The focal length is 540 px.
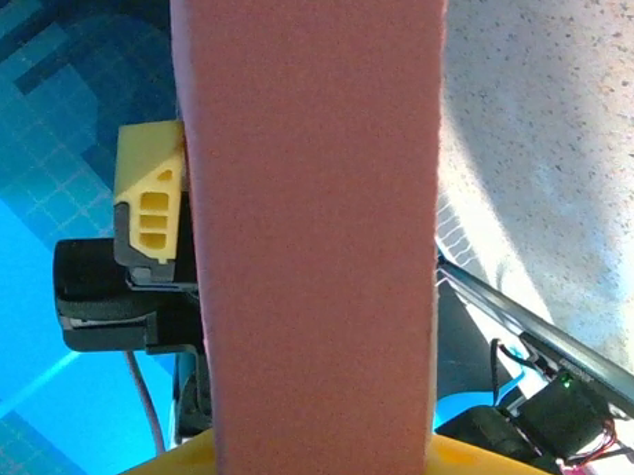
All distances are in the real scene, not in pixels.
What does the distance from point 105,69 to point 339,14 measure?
2.230 ft

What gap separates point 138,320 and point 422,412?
296 mm

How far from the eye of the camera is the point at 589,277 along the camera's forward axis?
1.146ft

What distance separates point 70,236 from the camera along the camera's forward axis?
2.262ft

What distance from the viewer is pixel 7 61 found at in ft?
2.084

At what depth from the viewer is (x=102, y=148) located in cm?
67.5

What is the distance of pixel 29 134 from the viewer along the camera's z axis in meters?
0.656

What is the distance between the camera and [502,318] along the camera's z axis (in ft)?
2.119

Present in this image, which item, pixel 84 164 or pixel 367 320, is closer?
pixel 367 320

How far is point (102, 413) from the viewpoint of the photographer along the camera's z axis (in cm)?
74.5

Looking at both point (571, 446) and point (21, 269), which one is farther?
point (21, 269)

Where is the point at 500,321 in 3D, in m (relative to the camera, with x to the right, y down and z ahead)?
(0.226, 0.103, 0.657)

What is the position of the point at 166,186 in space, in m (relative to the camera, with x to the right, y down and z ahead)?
(-0.057, -0.019, 0.206)

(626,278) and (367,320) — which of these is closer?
(367,320)

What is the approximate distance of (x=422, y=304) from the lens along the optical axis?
62 millimetres

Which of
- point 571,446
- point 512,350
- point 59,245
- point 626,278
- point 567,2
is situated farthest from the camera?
point 512,350

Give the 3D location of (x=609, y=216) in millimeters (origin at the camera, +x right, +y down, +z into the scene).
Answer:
(151, -11, 277)

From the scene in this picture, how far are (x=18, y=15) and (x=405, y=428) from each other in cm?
72.2

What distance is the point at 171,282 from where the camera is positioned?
255 millimetres

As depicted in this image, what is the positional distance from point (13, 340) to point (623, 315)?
2.305 ft

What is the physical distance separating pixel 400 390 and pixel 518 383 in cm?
68.6

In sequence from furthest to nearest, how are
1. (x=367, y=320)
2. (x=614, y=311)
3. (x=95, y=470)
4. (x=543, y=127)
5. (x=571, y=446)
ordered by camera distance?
(x=95, y=470) > (x=571, y=446) > (x=614, y=311) > (x=543, y=127) > (x=367, y=320)

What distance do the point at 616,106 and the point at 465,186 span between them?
0.234m
